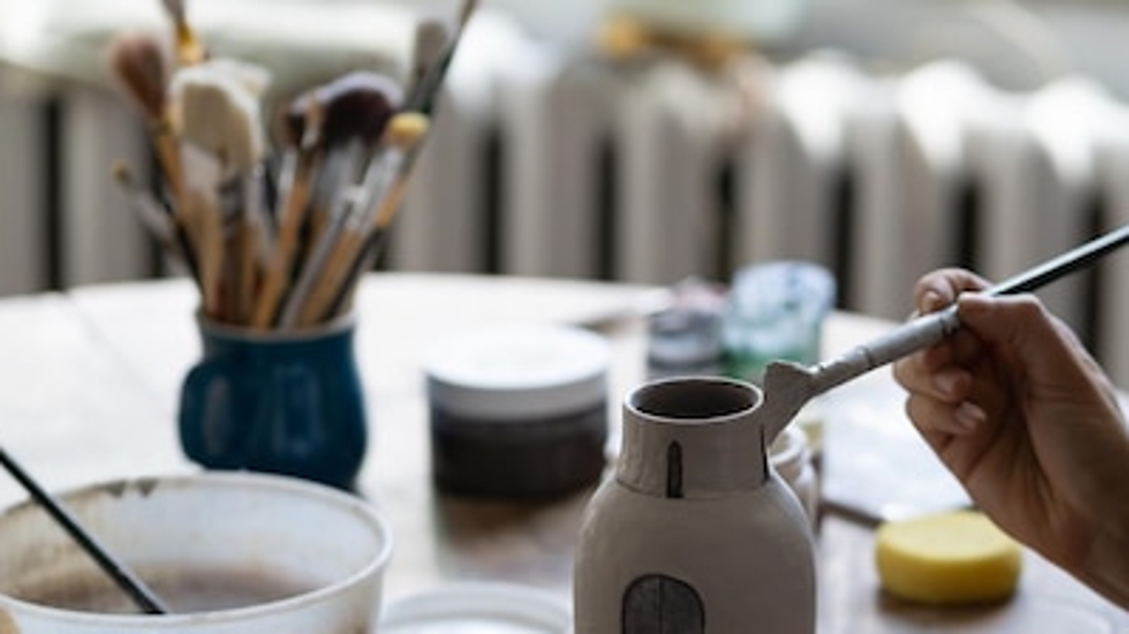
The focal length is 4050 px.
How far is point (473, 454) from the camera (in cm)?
212.9
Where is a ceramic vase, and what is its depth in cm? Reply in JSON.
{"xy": [694, 604], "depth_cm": 165.6}
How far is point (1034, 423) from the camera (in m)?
1.93
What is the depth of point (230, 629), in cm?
176.5
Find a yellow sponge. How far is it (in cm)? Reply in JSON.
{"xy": [949, 558], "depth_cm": 200.9}
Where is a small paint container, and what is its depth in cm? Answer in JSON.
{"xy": [519, 411], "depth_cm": 211.8}
